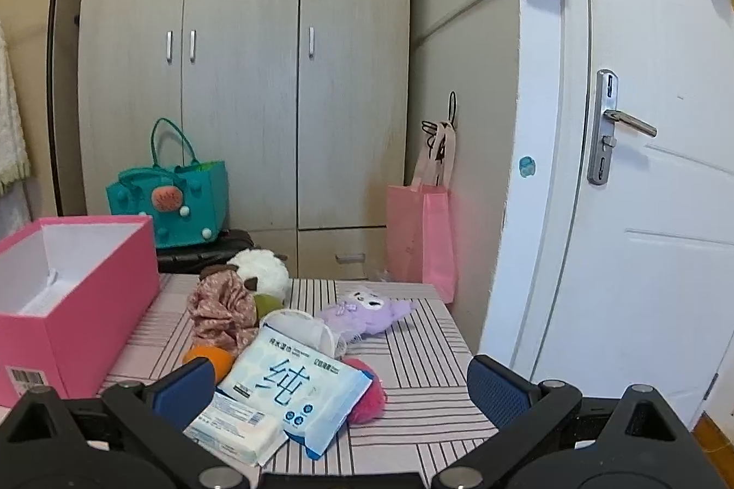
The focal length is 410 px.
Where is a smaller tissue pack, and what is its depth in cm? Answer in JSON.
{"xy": [236, 424], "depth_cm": 29.9}
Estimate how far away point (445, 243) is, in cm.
89.9
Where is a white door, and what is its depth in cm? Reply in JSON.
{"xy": [672, 165], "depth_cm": 63.8}
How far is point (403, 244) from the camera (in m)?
1.09
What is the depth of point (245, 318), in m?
0.43
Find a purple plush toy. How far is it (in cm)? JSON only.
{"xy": [367, 313], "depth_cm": 46.3}
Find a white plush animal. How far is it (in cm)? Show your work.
Position in the image: (263, 269)
Endpoints: (241, 252), (288, 292)
Size in pixels = sqrt((288 - 241)^2 + (292 - 252)^2) = 62 px
Physical size: about 7.9 cm
Distance = focal length * physical size / size in pixels = 410 * 7.9 / 62 = 52.2 cm
